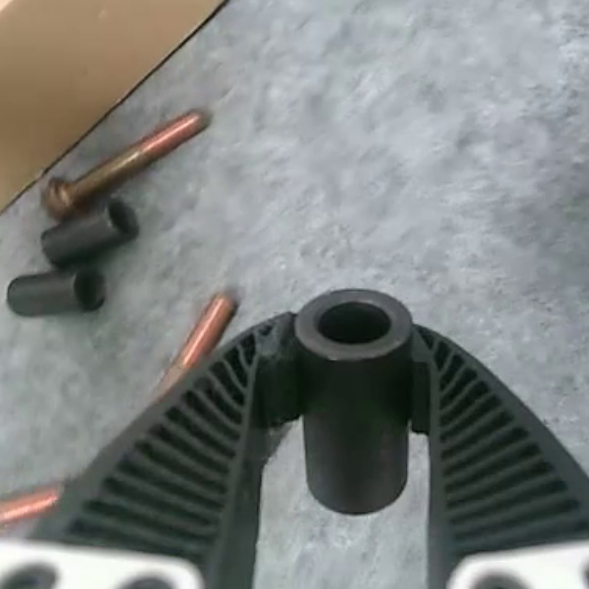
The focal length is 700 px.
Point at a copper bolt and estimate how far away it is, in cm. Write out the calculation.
Location: (65, 196)
Edge pixels: (46, 206), (200, 110)
Span in the image = sqrt((200 - 46)**2 + (206 - 110)**2) = 181 px
Actual span ~ 7.3 cm
Distance = focal length * actual span / span in the image = 700 * 7.3 / 181 = 28.2 cm
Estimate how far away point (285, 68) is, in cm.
28.3
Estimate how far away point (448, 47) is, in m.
0.259
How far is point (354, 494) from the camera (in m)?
0.131
